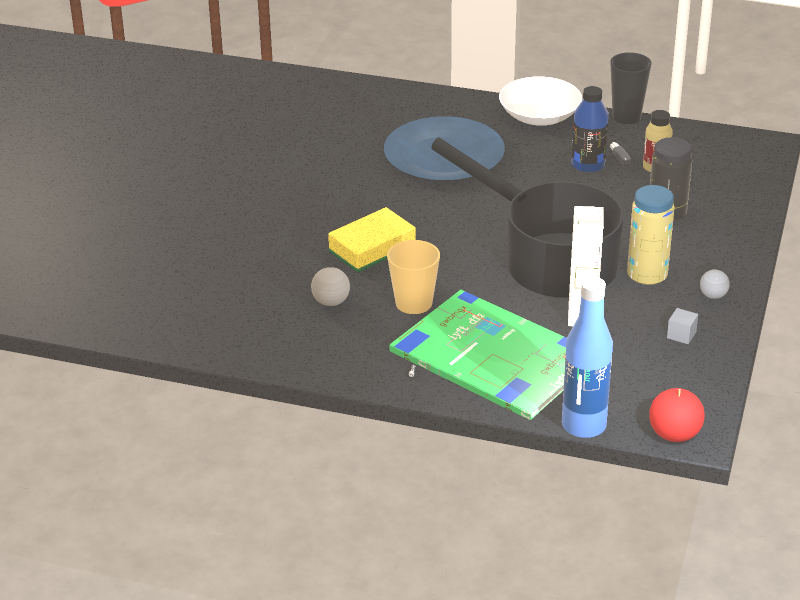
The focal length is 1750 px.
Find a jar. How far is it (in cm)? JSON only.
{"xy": [673, 171], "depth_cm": 266.7}
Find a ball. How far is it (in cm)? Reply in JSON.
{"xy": [714, 284], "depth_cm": 254.0}
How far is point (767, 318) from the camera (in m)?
3.895
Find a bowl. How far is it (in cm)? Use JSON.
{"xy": [540, 100], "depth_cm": 302.2}
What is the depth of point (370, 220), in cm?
268.0
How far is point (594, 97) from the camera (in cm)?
277.9
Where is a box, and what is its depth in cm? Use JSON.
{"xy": [584, 253], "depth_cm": 244.0}
